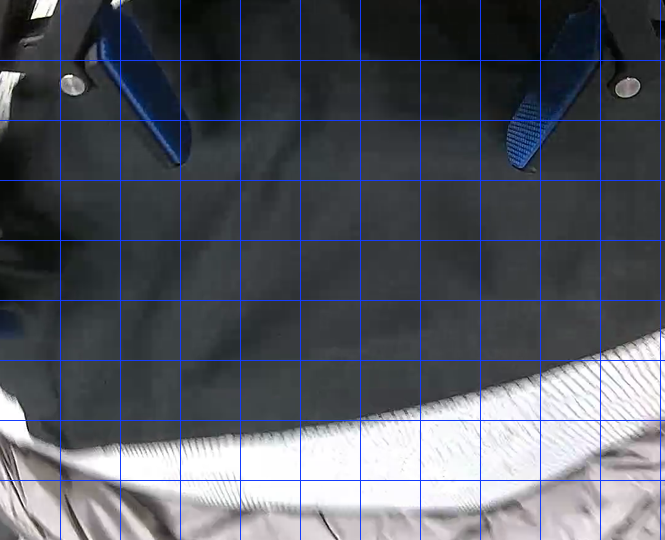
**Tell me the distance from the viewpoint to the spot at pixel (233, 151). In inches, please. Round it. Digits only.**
6

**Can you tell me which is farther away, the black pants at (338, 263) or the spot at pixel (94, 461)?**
spot at pixel (94, 461)

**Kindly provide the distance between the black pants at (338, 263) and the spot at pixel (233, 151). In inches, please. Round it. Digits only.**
3

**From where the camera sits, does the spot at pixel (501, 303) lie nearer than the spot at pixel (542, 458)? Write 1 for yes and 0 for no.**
1

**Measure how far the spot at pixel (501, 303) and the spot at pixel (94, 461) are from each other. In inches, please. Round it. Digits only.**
27

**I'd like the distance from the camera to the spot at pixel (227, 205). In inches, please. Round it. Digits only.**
7

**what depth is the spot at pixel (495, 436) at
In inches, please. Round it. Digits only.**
15

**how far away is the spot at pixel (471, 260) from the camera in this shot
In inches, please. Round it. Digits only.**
7

